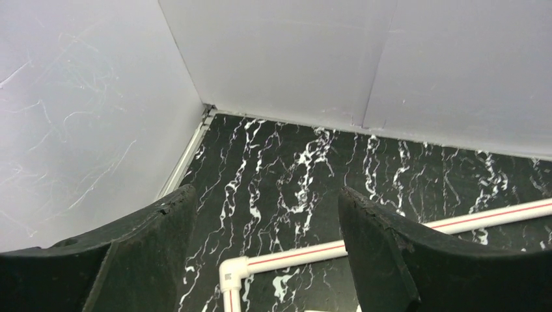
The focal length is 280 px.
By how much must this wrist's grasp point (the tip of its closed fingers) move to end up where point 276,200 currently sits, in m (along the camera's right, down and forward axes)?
(0.014, 0.063, 0.396)

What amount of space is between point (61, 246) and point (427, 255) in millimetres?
92

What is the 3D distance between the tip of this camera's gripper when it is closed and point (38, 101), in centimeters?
36.1

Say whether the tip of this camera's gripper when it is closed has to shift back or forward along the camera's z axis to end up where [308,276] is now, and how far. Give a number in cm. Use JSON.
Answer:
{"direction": "forward", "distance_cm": 31.1}

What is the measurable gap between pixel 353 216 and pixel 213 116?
61.6 centimetres

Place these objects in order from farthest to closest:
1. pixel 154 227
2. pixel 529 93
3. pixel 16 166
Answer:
pixel 529 93 → pixel 16 166 → pixel 154 227

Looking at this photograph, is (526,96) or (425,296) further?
(526,96)

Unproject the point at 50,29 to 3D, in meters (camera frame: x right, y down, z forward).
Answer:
(-0.274, -0.161, 0.345)

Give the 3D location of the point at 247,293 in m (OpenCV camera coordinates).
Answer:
(-0.039, 0.219, 0.456)

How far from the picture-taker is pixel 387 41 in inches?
17.78

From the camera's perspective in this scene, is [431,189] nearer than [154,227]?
No

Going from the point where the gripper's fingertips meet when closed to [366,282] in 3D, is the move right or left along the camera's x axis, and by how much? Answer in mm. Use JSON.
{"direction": "right", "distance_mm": 39}

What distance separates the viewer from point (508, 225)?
1.541 feet

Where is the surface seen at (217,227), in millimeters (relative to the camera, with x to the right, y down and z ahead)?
(-99, 129, 527)

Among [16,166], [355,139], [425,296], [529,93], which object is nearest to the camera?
[425,296]

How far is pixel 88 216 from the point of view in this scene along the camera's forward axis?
452 mm

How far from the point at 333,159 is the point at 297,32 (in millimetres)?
255

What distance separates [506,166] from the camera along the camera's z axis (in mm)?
532

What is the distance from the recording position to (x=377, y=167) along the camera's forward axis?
22.12 inches

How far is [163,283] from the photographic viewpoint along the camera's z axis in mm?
104

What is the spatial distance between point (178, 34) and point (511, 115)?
2.114 feet

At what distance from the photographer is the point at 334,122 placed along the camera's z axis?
627 millimetres

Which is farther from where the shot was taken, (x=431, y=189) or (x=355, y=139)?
(x=355, y=139)

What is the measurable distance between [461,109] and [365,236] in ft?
1.740

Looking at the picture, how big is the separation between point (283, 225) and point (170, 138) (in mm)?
320

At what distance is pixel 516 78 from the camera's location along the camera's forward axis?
443mm

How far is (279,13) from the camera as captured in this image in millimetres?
466
